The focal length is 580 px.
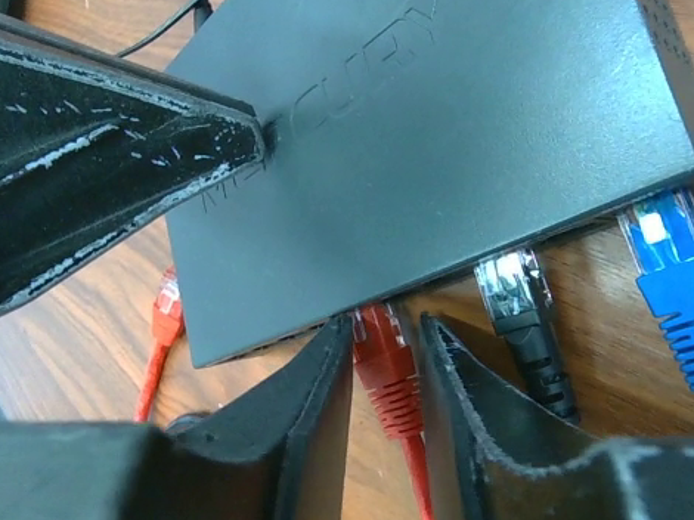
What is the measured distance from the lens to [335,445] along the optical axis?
0.120m

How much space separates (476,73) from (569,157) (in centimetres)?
2.6

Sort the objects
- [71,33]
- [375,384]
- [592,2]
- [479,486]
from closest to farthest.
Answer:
[479,486]
[592,2]
[375,384]
[71,33]

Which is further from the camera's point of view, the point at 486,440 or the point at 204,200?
the point at 204,200

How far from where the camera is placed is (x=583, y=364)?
122 millimetres

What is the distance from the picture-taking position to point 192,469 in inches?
1.73

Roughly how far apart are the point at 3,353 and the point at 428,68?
444 millimetres

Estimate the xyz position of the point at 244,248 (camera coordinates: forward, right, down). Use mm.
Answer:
(169, -29, -3)

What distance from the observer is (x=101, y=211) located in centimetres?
14.5

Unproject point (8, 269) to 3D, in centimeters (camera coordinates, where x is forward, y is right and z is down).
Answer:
(13.7, -7.7, 0.2)

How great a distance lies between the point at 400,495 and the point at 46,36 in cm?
14.6

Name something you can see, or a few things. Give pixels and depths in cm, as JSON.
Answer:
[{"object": "black plug", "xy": [517, 293], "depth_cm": 11.6}, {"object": "blue plug", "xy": [682, 285], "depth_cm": 9.4}, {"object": "loose red plug", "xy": [164, 308], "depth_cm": 23.3}]

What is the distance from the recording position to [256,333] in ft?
0.543

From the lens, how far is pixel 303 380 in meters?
0.099

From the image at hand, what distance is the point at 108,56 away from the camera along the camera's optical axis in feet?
0.461

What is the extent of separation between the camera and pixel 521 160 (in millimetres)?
104

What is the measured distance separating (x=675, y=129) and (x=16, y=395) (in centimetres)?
46.2

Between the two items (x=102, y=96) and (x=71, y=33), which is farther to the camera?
(x=71, y=33)
